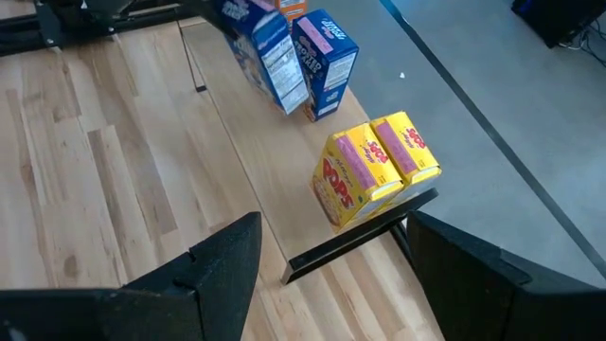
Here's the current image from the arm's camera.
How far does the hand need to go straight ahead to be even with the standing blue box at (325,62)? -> 25.9 cm.
